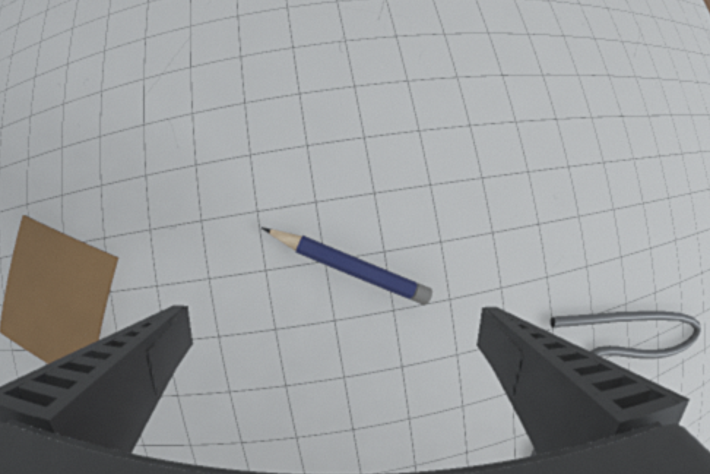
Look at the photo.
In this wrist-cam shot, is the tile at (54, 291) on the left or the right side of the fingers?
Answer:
left
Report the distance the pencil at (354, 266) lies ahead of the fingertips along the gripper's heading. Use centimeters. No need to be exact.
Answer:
about 8 cm
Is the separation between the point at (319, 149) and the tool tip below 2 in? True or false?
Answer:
false
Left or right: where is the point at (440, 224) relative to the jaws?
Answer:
right
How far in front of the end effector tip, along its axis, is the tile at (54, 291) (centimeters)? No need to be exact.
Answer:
about 8 cm
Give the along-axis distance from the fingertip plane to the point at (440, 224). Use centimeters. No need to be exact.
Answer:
about 10 cm
